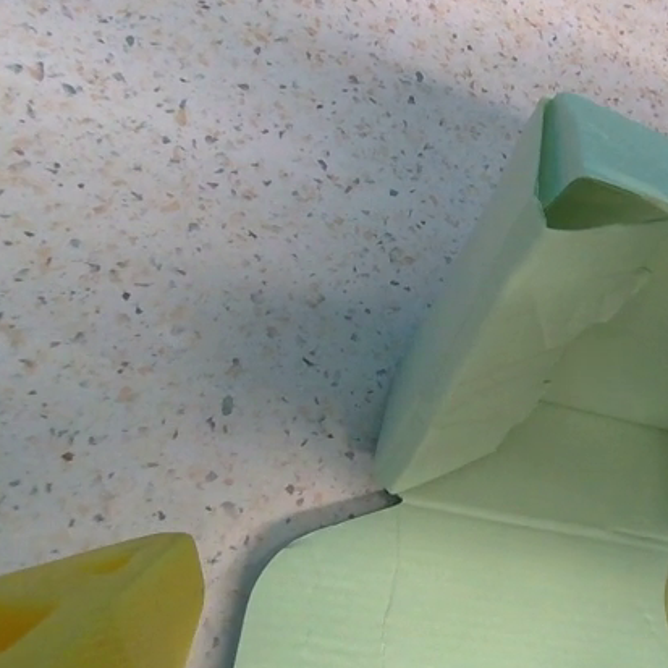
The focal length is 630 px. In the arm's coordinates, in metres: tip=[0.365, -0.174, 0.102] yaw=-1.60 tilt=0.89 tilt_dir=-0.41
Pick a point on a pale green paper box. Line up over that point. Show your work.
Pale green paper box: at (607, 384)
Going straight down, the gripper lands at: (297, 562)
Offset right in the picture ≈ 0.088 m
Offset up in the picture ≈ 0.055 m
Picture right, in the arm's axes = (cos(yaw), sin(yaw)) = (cos(-1.60), sin(-1.60)) = (-0.029, -1.000)
Picture up, in the arm's axes = (-sin(yaw), cos(yaw)) = (1.000, -0.029)
Move = offset right × picture right + offset up × picture up = 0.088 × (-0.029, -1.000) + 0.055 × (1.000, -0.029) = (0.052, -0.090) m
Goal = tip + move = (0.365, -0.174) + (0.052, -0.090) = (0.417, -0.264) m
Distance to move = √(0.052² + (-0.090)²) = 0.104 m
Lined up already (within 0.02 m)? 0.104 ≥ 0.02, so no
